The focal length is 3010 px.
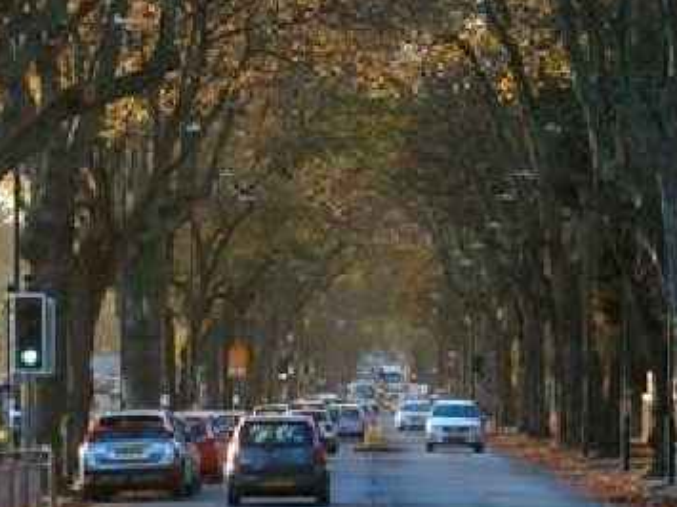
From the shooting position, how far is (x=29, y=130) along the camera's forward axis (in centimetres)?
3973

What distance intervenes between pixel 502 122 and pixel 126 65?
1567 cm

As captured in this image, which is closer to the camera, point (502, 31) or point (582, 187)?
point (502, 31)

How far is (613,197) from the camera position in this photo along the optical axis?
195 ft

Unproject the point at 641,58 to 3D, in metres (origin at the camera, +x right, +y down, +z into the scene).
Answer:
(5.64, -3.63, 55.90)

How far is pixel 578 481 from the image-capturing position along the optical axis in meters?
64.1

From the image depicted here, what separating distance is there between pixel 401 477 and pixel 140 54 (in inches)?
689

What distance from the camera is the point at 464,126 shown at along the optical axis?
78.4 meters

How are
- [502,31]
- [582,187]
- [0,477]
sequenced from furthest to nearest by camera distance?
[582,187]
[502,31]
[0,477]

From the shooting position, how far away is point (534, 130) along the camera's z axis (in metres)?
61.1

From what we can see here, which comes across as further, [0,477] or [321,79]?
[321,79]

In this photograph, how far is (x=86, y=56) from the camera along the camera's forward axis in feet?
174

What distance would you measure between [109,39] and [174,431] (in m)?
14.6

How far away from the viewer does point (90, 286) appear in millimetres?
60558

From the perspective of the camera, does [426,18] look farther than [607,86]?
Yes

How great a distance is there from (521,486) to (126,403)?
15.1 meters

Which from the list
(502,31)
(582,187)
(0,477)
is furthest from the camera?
(582,187)

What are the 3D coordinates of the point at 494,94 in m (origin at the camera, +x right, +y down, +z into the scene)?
(3.50, -3.57, 67.35)

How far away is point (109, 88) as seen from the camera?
39884mm

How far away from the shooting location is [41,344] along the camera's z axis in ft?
144

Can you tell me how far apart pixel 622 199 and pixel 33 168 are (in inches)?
487

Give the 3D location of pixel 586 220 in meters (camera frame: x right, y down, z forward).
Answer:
(6.05, -0.81, 73.41)

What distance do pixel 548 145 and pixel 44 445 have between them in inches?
605
